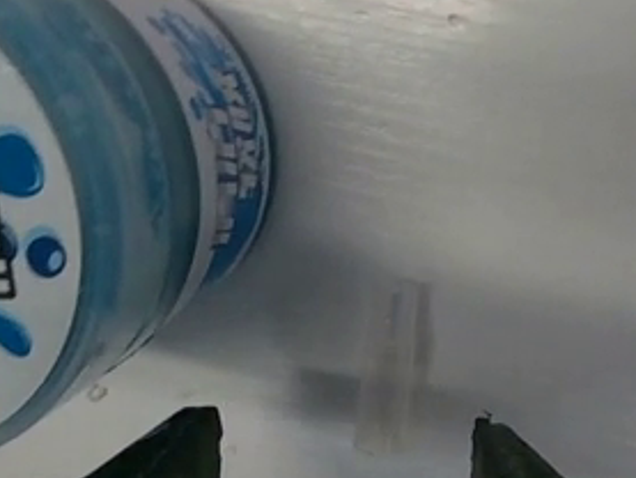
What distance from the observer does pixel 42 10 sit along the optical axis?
0.11 meters

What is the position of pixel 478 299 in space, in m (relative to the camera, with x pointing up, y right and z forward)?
(-0.011, 0.029, 0.163)

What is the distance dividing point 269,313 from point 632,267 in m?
0.07

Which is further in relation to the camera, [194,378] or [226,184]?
[194,378]

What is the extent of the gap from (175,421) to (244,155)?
0.04 m

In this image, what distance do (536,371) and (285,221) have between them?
0.05 metres

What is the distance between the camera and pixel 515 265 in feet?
0.53

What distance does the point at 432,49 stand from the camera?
0.514ft

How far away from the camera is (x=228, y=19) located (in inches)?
6.44

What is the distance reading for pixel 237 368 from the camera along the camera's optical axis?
0.18 metres

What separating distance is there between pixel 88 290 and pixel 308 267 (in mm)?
69

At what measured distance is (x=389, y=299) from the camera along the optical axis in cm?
16.7

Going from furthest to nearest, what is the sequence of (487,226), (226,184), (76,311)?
(487,226) > (226,184) > (76,311)

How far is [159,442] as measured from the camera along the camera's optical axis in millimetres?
127

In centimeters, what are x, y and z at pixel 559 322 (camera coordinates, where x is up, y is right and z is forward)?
(-1.5, 4.4, 16.1)

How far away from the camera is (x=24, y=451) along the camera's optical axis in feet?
0.63

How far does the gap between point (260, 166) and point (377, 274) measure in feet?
0.10

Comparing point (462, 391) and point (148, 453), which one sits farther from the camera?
point (462, 391)

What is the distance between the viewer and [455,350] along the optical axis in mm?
166

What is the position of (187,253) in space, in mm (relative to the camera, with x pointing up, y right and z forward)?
(-2, -18, 127)

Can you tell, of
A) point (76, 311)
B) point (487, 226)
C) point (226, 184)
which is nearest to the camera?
point (76, 311)

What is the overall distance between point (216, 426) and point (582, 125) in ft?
0.27

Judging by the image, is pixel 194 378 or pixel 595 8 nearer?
pixel 595 8
